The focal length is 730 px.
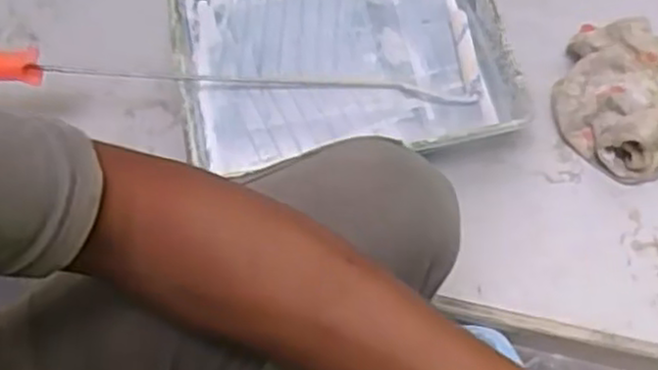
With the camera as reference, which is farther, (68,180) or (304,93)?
(304,93)

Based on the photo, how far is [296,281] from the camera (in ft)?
1.181

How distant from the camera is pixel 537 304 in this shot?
699mm

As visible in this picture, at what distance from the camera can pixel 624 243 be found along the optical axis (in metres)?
0.720

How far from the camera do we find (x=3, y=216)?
319 millimetres

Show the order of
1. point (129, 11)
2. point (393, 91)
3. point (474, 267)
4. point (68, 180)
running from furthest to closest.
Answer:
point (129, 11) > point (393, 91) > point (474, 267) > point (68, 180)

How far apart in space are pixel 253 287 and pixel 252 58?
491mm

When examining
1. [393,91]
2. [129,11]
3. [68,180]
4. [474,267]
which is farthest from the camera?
[129,11]

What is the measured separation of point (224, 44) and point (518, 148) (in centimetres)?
33.7

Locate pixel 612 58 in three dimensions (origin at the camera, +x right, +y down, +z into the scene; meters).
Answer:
(0.292, -0.131, 0.730)

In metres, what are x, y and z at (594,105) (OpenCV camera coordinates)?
(0.277, -0.083, 0.740)

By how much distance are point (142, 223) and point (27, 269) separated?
5.3 centimetres

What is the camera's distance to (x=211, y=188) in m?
0.386

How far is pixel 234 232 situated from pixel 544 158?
493 mm

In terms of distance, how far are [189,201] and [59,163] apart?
2.49 inches

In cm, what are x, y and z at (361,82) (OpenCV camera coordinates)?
(3.6, -11.1, 80.1)

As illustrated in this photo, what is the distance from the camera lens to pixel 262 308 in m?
0.358

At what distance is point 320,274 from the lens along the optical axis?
1.190ft

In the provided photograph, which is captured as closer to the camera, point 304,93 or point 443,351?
point 443,351

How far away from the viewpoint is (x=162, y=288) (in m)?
0.364

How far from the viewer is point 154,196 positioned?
1.227 feet

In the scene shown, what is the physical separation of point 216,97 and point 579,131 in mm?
385

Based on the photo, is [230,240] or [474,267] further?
[474,267]
